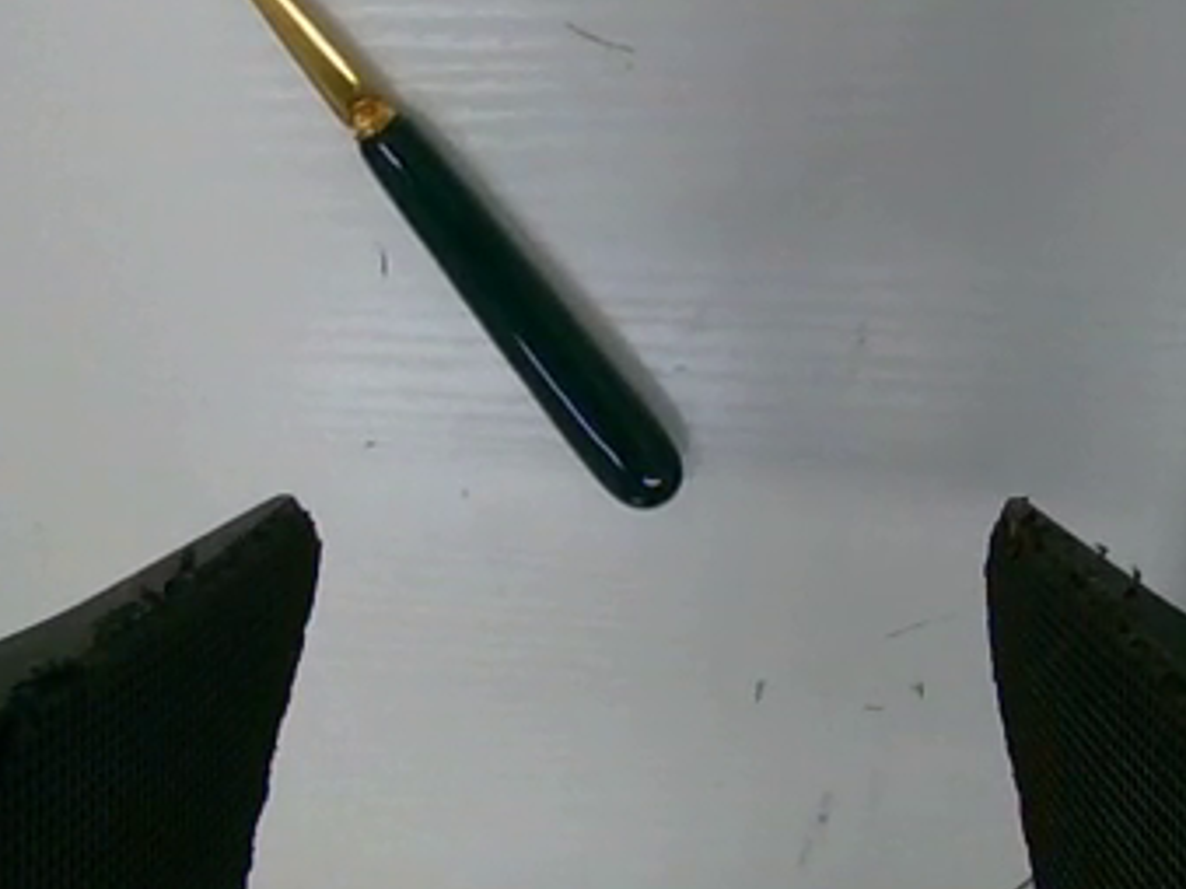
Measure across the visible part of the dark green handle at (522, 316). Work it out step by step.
Real size: about 8.2 cm
Endpoints: (377, 134), (670, 500)
Size in pixels = sqrt((670 - 377)^2 + (500 - 134)^2) = 469 px
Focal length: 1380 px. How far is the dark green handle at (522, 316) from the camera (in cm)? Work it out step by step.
Distance = focal length * real size / size in pixels = 1380 * 8.2 / 469 = 24.1 cm
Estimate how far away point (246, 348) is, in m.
0.25
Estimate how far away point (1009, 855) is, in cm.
29.3
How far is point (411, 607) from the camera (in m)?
0.27
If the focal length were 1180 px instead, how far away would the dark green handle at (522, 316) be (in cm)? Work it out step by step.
Distance = focal length * real size / size in pixels = 1180 * 8.2 / 469 = 20.6 cm
